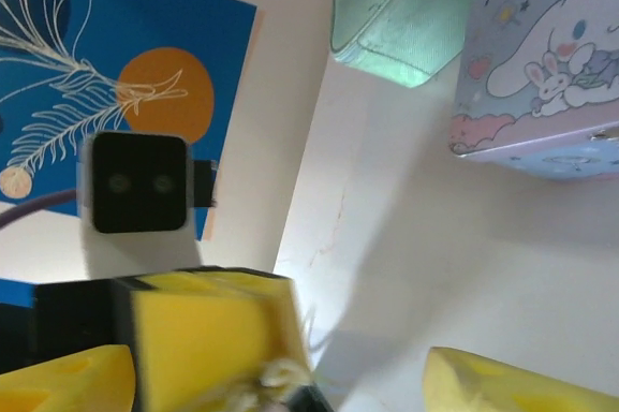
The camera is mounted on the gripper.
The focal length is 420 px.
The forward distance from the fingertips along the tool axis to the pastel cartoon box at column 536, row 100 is 12.3 cm.
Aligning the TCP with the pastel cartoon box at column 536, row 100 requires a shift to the right.
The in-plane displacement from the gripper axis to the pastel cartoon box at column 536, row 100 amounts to 11.5 cm to the right and 3.4 cm up.
